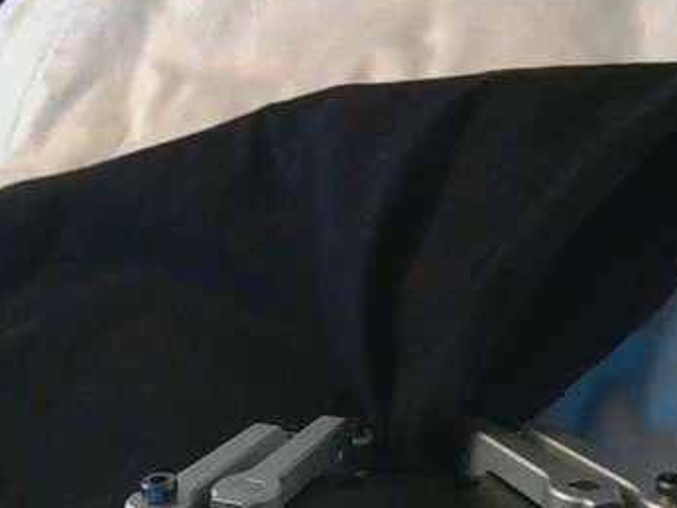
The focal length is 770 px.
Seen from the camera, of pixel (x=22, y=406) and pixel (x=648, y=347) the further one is pixel (x=22, y=406).
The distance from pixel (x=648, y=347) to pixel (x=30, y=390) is twenty-three centimetres.
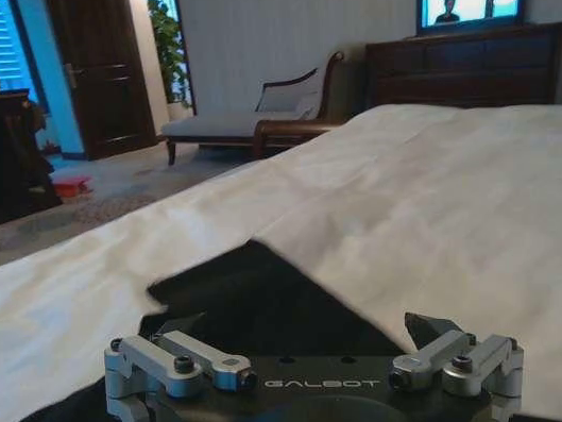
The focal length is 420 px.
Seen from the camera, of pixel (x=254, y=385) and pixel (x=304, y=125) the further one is pixel (x=304, y=125).
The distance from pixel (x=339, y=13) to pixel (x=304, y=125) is two hundred fifteen centimetres.
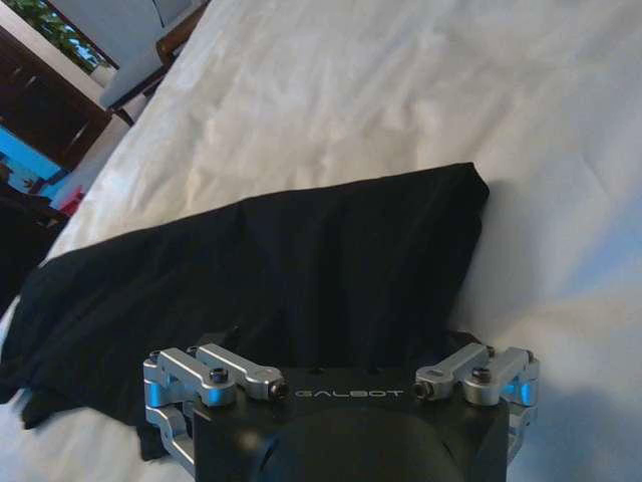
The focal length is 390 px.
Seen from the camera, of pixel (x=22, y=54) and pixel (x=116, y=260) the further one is pixel (x=22, y=54).
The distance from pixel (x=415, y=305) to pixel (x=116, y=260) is thirty-two centimetres.
